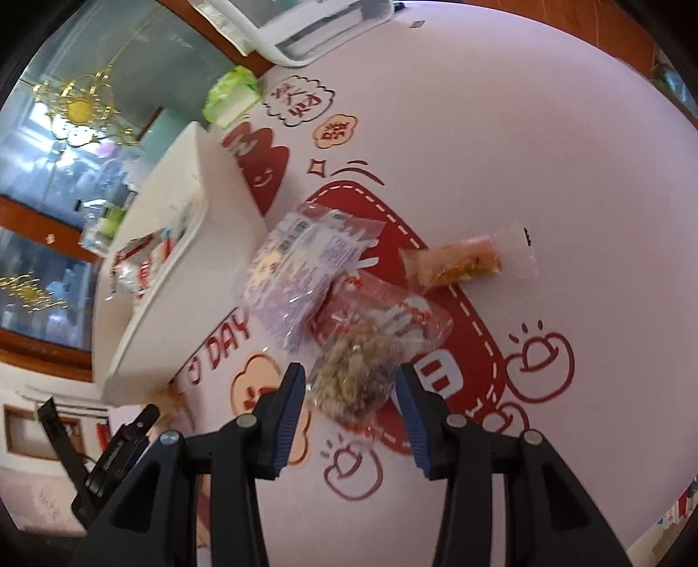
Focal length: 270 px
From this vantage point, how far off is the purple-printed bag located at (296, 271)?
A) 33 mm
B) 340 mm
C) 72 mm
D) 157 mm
D
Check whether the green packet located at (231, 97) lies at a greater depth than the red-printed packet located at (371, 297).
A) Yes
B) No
A
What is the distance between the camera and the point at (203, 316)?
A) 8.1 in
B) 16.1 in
A
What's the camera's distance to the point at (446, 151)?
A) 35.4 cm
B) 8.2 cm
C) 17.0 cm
C
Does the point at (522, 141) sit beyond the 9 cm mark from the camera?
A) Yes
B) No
A
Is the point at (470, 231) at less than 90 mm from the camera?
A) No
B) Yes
A
